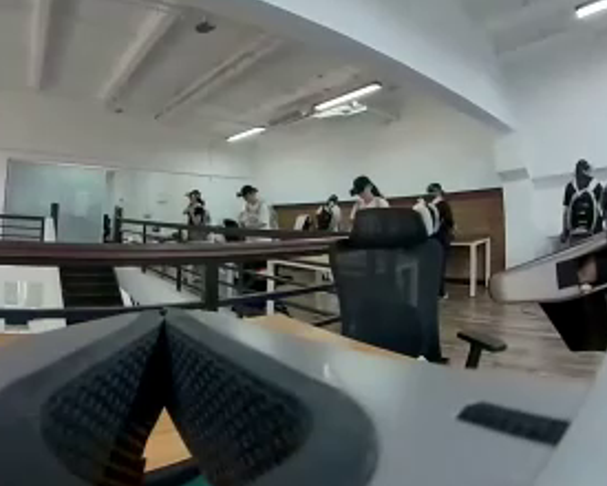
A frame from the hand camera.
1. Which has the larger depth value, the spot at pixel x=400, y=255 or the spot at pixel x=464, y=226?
The spot at pixel x=464, y=226
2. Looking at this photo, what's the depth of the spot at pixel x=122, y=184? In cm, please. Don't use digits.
Five hundred forty centimetres
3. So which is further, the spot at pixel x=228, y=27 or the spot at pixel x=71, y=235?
The spot at pixel x=71, y=235
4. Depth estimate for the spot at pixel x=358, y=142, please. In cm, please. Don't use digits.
Six hundred one centimetres
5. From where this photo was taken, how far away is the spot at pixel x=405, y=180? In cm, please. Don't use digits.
Five hundred sixty-eight centimetres
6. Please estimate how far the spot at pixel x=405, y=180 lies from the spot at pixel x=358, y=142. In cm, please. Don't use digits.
One hundred four centimetres
